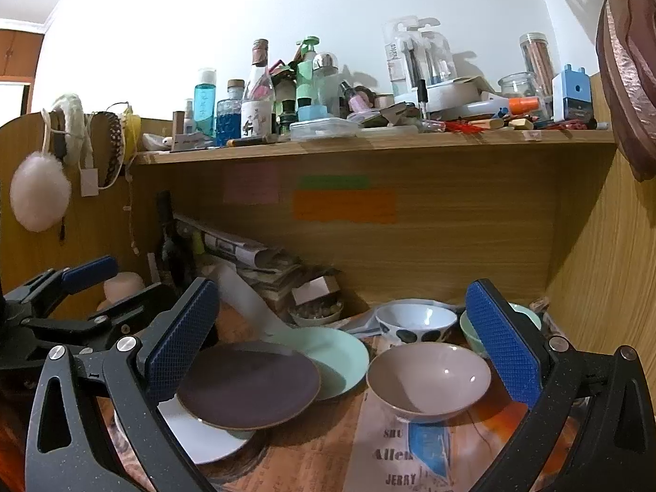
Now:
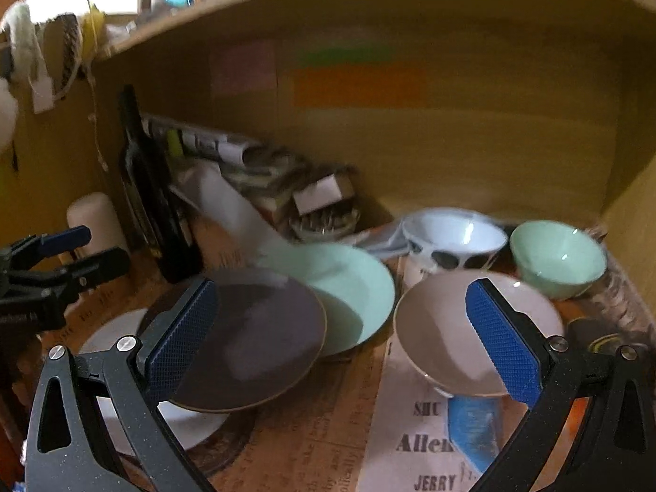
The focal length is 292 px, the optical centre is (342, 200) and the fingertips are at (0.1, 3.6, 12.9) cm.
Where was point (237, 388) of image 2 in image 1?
[254, 413]
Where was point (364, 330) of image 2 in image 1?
[347, 384]
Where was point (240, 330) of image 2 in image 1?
[255, 377]
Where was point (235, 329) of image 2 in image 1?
[251, 376]
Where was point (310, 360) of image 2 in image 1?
[309, 399]
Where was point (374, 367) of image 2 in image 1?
[355, 407]
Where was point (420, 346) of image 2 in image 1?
[387, 392]
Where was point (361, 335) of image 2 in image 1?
[345, 387]
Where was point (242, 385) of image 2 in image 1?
[257, 411]
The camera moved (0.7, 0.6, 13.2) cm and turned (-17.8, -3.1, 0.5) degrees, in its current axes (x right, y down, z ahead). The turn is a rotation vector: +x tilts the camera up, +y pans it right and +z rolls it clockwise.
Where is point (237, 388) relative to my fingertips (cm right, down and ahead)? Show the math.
Same point in image 1: (254, 413)
Lens distortion: too large to triangulate
Depth by eye ≈ 18.5 cm
Right of the camera ≈ -8.3 cm
Down from the camera ≈ 14.9 cm
From the fingertips = (right, down, depth) - fingertips = (-8.3, 14.9, 18.5) - (0.1, 3.6, 12.9) = (-8.4, 11.3, 5.6) cm
Between the fingers? no
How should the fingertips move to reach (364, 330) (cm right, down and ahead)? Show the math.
Same point in image 1: (347, 384)
Lens distortion: too large to triangulate
Depth by eye ≈ 27.0 cm
Right of the camera ≈ 2.2 cm
Down from the camera ≈ 12.9 cm
From the fingertips = (right, down, depth) - fingertips = (2.2, 12.9, 27.0) - (0.1, 3.6, 12.9) = (2.1, 9.3, 14.1) cm
Between the fingers? no
